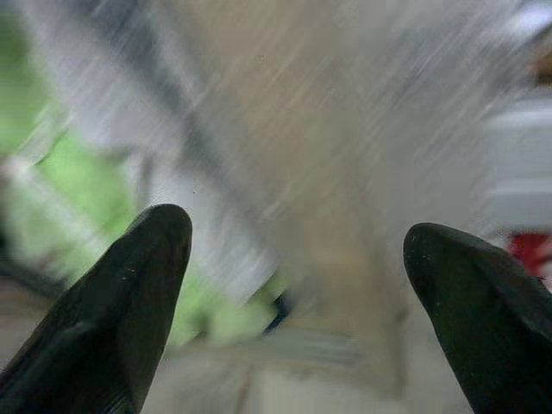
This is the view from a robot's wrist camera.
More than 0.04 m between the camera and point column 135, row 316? Yes
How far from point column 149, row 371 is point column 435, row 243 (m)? 0.072
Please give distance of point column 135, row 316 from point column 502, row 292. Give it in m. 0.067
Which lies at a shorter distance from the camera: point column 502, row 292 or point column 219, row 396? point column 502, row 292
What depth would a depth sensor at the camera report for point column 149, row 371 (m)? 0.073
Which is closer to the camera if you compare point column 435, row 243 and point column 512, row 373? point column 512, row 373
